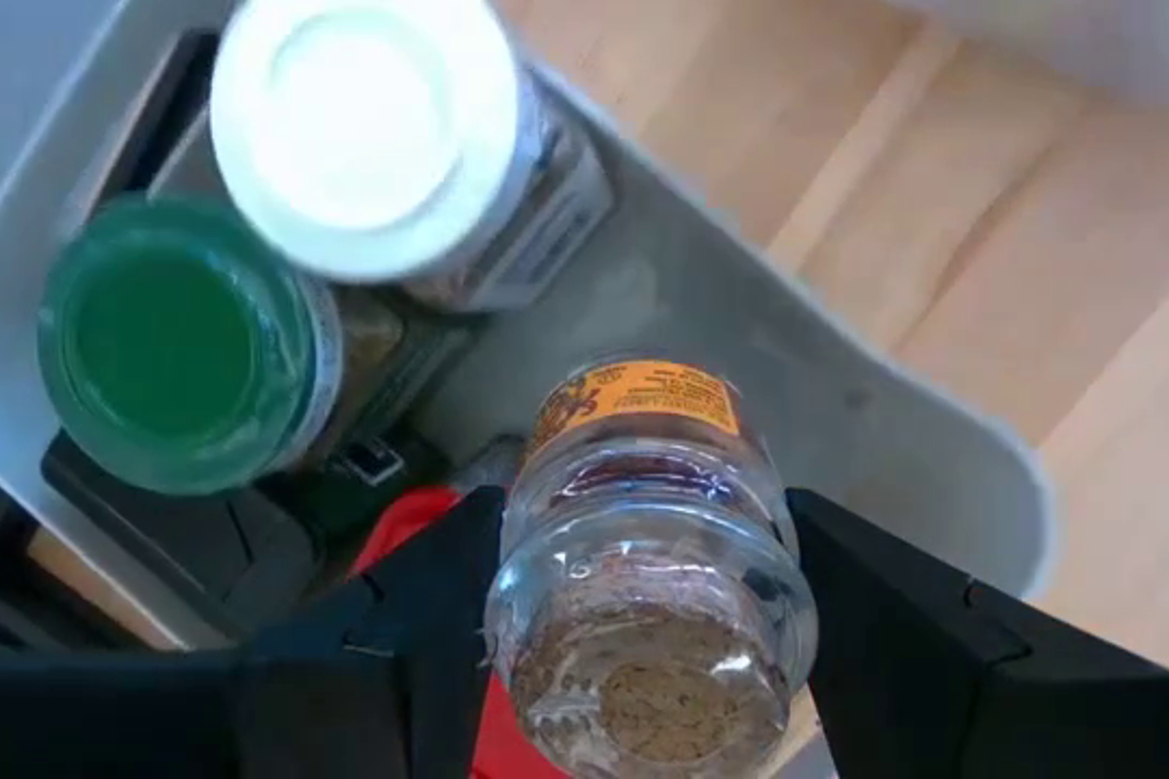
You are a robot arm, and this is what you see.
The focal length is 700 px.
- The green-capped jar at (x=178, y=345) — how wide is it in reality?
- Looks like 4.8 cm.
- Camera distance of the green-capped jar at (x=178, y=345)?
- Approximately 10.4 cm.
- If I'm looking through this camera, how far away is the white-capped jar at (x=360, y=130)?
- Roughly 9.4 cm.
